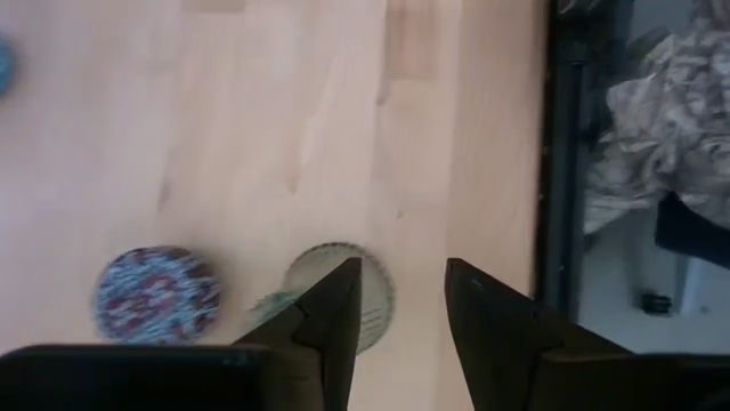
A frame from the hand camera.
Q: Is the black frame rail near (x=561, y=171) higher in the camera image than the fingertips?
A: Yes.
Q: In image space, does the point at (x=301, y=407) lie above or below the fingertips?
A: Below.
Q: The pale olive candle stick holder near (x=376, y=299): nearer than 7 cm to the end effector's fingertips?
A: No.
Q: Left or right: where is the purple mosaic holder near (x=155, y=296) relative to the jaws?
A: Left.
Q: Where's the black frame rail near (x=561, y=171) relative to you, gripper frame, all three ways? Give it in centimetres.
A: Right 9.9 cm, then up 0.5 cm, then forward 10.7 cm.
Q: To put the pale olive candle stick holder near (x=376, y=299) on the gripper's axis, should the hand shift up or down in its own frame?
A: Down.
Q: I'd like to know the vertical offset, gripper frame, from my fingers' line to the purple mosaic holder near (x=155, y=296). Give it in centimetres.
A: Down 5.4 cm.
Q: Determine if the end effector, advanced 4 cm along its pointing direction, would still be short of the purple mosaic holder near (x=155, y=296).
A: Yes.
